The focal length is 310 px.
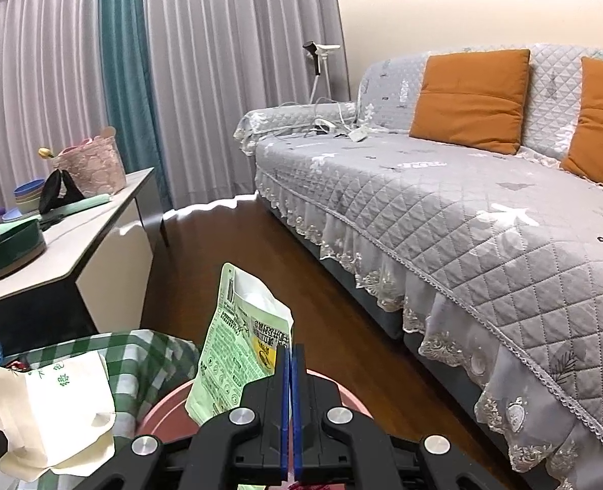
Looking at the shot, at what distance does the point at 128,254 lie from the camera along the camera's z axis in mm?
650

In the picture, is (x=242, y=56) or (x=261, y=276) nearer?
(x=261, y=276)

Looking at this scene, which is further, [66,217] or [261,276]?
[261,276]

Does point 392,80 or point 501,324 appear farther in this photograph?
point 392,80

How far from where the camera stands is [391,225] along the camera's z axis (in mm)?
559

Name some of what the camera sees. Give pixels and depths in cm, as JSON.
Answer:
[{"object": "green packet", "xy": [239, 348], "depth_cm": 14.8}, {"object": "pink bin", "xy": [167, 404], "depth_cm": 29.1}, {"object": "grey-covered sofa", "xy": [493, 231], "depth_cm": 34.2}]

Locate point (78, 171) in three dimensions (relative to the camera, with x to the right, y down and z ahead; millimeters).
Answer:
(-641, -237, 727)

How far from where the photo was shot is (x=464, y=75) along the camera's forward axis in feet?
2.952

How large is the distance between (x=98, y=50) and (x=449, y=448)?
2401mm

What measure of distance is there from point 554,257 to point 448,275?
0.186 m

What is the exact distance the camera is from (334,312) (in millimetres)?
869

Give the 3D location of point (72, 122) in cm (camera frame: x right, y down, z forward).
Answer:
(-149.3, -87.5, 155.4)

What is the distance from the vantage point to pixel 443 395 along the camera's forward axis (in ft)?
1.804

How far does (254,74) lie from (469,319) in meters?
2.090

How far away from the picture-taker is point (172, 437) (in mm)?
283

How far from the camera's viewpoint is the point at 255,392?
0.087 metres

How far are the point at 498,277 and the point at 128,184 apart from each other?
1.058 m

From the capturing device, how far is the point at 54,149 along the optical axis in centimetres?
155.0
